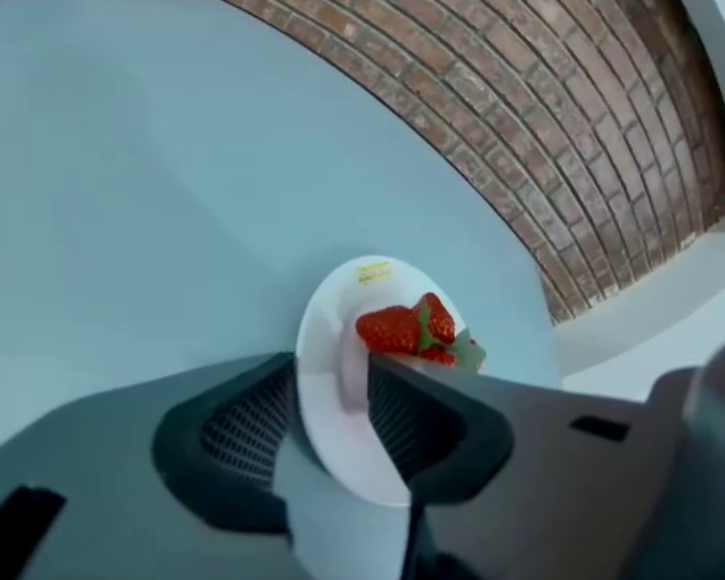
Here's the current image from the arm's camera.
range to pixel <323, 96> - 276 mm.
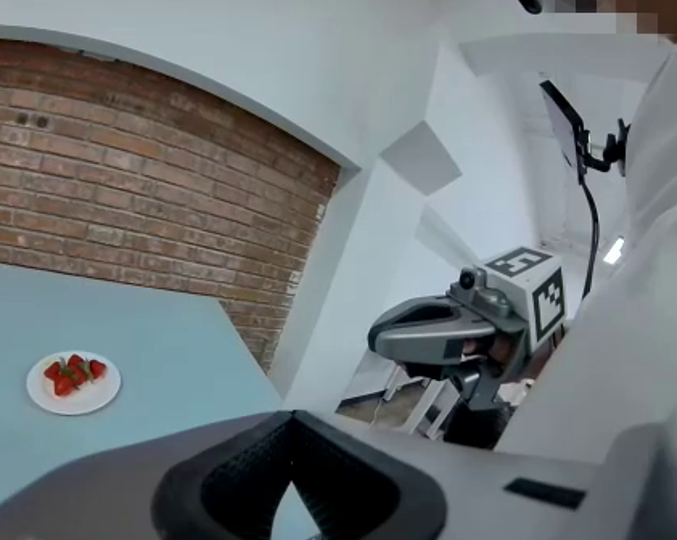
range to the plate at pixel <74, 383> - 206 mm.
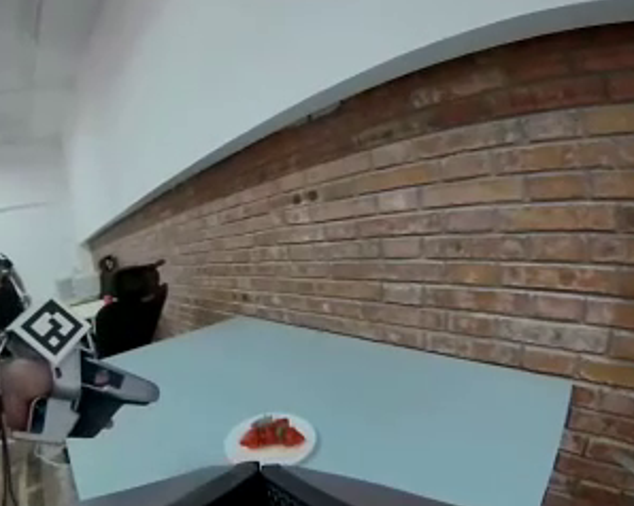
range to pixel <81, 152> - 2768 mm.
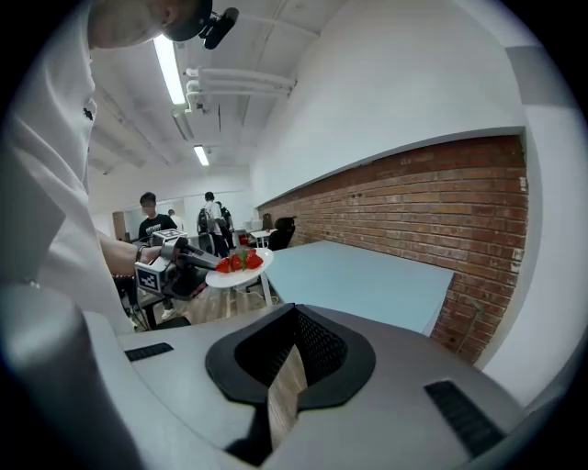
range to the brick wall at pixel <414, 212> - 699 mm.
